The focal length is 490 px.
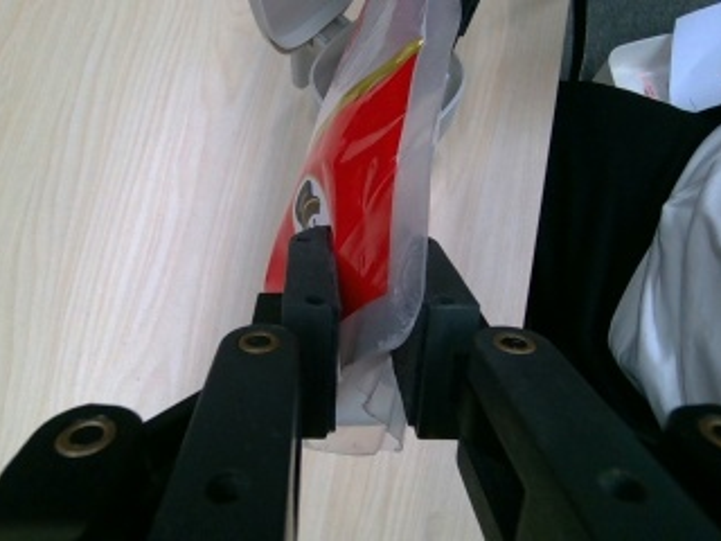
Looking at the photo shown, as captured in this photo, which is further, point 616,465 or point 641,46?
point 641,46

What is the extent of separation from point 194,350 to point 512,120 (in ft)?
0.940

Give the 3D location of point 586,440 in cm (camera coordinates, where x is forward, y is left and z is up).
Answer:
(5.9, -2.7, -2.0)

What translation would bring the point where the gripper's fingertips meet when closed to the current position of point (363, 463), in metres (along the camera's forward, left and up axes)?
(0.211, 0.001, -0.125)

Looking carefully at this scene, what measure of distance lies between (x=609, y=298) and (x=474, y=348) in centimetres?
38.9

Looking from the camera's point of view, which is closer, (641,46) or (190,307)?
(190,307)

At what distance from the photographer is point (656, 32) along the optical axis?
1.082m

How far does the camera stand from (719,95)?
93.3 cm

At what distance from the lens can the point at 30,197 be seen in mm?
353

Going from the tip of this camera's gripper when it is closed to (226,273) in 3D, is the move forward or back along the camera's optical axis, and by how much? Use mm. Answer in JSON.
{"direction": "forward", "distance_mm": 234}

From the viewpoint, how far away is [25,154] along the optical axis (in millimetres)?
359

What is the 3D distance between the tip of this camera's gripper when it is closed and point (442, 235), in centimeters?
25.0

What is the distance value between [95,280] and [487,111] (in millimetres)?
316

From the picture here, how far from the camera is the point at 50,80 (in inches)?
14.64

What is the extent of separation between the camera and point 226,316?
0.340 metres

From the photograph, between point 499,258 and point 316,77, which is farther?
point 499,258

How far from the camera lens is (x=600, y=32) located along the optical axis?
1.081 meters

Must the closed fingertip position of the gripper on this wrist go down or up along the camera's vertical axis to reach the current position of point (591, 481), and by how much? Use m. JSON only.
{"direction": "down", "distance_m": 0.020}

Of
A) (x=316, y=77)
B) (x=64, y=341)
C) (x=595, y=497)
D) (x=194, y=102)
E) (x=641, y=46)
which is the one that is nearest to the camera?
(x=595, y=497)

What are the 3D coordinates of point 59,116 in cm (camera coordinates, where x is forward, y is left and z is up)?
(36.6, 23.5, 12.1)

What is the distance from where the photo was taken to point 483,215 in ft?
1.176

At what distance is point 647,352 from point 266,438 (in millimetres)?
384

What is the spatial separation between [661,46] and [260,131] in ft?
3.157

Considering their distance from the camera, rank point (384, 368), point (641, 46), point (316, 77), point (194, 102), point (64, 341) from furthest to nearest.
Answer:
point (641, 46), point (194, 102), point (64, 341), point (316, 77), point (384, 368)

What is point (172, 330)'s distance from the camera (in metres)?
0.337

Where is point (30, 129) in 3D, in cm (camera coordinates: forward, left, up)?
(36.3, 25.8, 11.0)

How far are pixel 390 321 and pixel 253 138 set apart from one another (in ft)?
1.012
